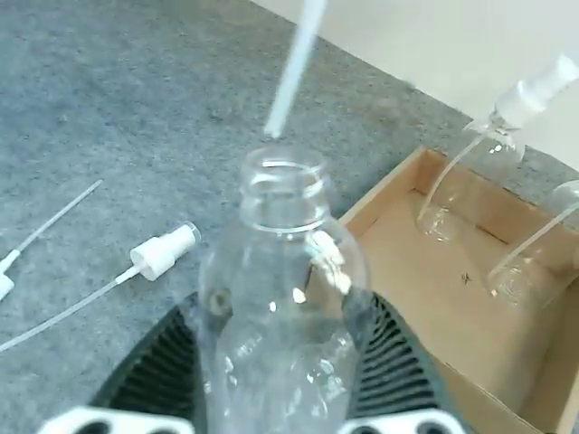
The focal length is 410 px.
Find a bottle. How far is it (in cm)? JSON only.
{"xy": [453, 207], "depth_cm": 32.4}
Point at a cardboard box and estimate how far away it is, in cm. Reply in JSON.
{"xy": [507, 359], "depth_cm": 25.3}
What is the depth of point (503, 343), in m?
0.260
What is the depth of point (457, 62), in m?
0.425
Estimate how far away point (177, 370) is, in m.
0.091
